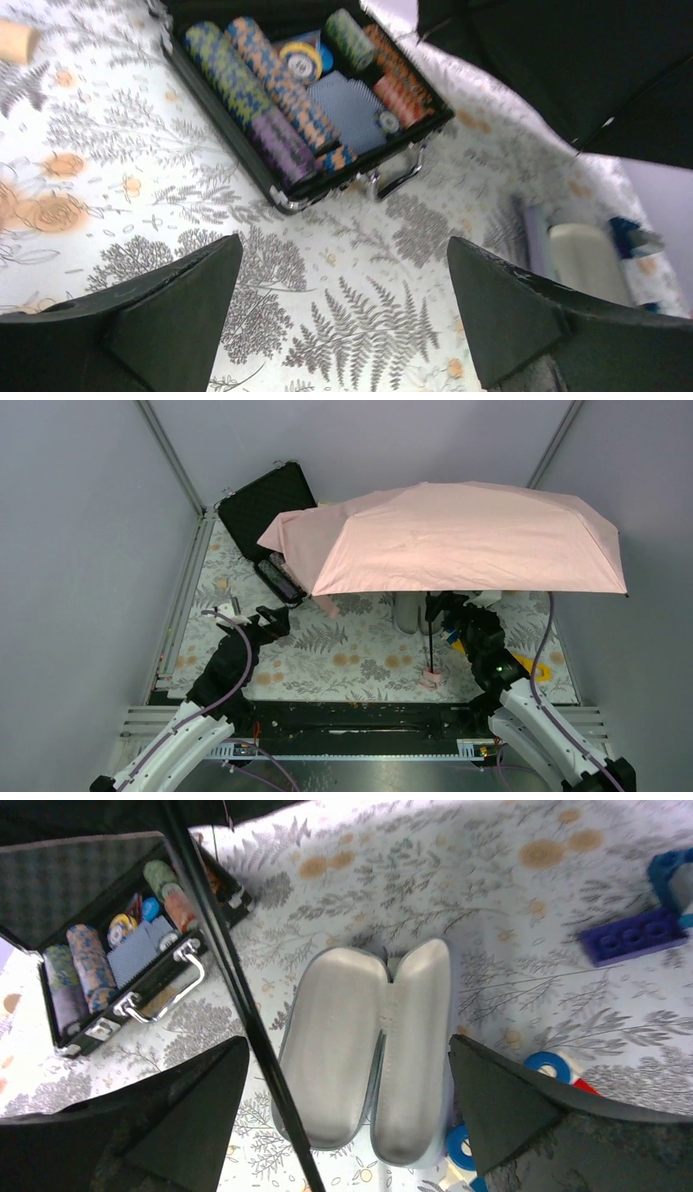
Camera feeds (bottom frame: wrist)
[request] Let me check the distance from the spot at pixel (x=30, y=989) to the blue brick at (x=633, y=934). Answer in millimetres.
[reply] 793 mm.
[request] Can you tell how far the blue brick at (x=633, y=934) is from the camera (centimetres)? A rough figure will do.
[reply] 28 cm.
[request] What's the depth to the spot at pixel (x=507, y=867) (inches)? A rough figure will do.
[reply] 14 in.
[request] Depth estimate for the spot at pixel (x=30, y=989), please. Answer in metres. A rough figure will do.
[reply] 0.56 m.
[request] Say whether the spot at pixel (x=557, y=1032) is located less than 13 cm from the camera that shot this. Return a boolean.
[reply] False
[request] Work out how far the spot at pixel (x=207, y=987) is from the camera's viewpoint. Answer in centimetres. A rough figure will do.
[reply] 43 cm.
